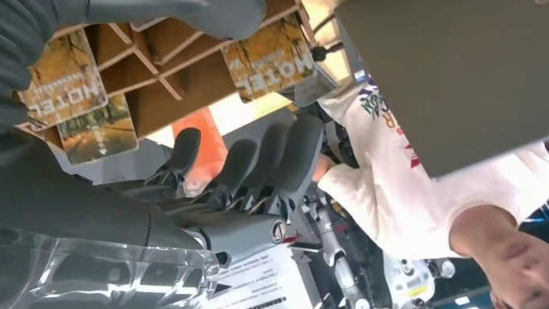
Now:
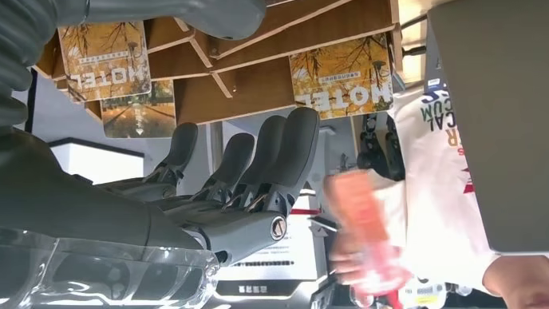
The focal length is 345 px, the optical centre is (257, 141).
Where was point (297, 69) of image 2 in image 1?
[231, 61]
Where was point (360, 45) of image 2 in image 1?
[277, 28]
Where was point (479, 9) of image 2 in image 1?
[373, 0]
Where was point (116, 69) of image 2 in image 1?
[72, 91]
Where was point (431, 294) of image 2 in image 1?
[420, 284]
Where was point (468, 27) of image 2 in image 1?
[367, 15]
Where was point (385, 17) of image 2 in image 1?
[289, 0]
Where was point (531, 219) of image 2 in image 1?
[453, 145]
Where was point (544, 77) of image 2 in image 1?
[434, 38]
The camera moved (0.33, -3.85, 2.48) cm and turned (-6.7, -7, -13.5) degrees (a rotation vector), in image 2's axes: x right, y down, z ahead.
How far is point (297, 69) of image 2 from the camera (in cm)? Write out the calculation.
Same point in image 1: (231, 61)
Lens distortion: small
With the camera's turn undone = (231, 61) rotated by (6.7, 7, 13.5) degrees = (298, 18)
Shift in y = 18 - 69 = -51 px
Pixels from centre = 18 - 141 = -123 px
Depth = (focal length * move down - pixels from centre * move ahead) / shift = (345 * (-3.85) - (-123) * 2.48) / (-51) = (-1328.25 - (-305.04)) / (-51) = -1023.21 / (-51) = 20.1 cm
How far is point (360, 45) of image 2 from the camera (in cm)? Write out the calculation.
Same point in image 1: (277, 28)
Lens distortion: small
With the camera's turn undone = (277, 28) rotated by (6.7, 7, 13.5) degrees = (354, -8)
Shift in y = -8 - 45 = -53 px
Pixels from centre = -8 - 141 = -149 px
Depth = (focal length * move down - pixels from centre * move ahead) / shift = (345 * (-3.85) - (-149) * 2.48) / (-53) = (-1328.25 - (-369.52)) / (-53) = -958.73 / (-53) = 18.1 cm
